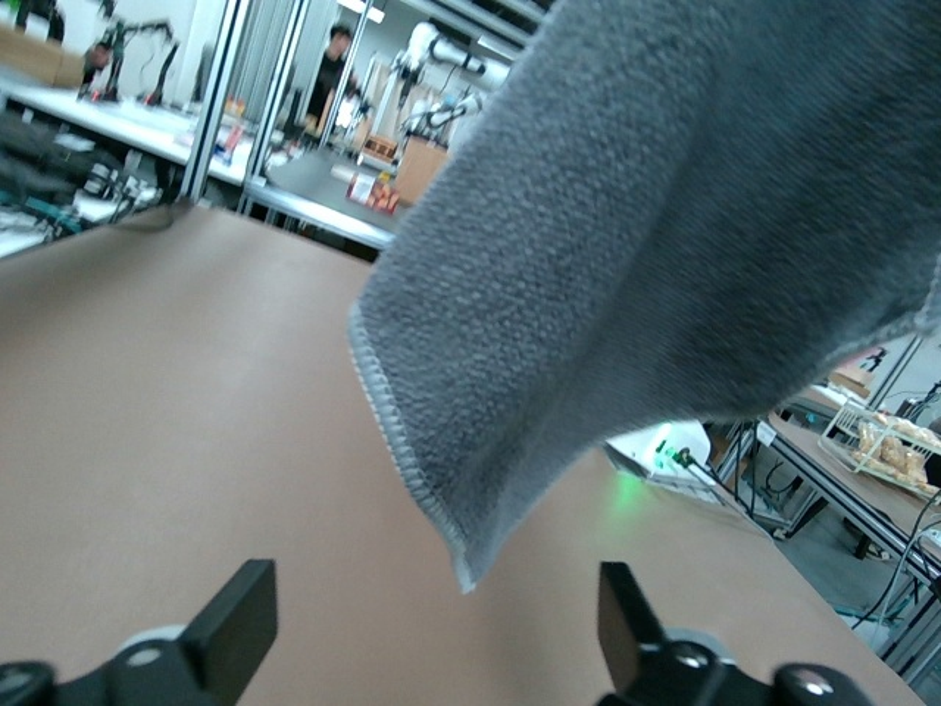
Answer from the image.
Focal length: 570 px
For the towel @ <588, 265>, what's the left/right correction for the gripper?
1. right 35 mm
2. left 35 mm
1

